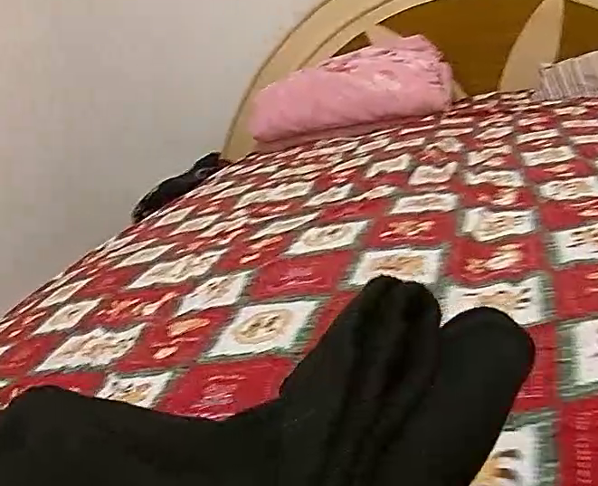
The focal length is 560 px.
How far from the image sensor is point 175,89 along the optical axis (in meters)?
2.152

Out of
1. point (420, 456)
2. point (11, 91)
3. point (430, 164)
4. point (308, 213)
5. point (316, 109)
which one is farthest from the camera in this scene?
point (11, 91)

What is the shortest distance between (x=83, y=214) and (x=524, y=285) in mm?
1957

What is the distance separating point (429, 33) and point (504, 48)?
0.248 metres

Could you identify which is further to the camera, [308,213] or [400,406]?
[308,213]

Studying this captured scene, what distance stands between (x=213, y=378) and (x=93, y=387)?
4.89 inches

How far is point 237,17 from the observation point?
78.06 inches

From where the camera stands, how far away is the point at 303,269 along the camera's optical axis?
0.541 metres

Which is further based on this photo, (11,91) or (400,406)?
(11,91)

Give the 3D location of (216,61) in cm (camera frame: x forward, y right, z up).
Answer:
(206.0, -32.0, 71.0)

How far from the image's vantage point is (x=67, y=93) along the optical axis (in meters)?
2.046

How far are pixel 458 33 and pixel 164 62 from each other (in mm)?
1129

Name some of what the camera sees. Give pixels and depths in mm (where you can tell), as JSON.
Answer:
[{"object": "pants", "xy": [158, 464]}, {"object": "pink pillow", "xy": [349, 89], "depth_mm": 1525}]

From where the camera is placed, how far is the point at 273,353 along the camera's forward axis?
1.326 feet

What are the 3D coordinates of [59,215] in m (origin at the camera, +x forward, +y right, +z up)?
(1.949, -0.890, 0.134)

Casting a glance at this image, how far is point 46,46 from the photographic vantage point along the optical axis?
1.959 m

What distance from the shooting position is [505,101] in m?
1.489

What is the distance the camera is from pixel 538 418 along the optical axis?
0.231 metres
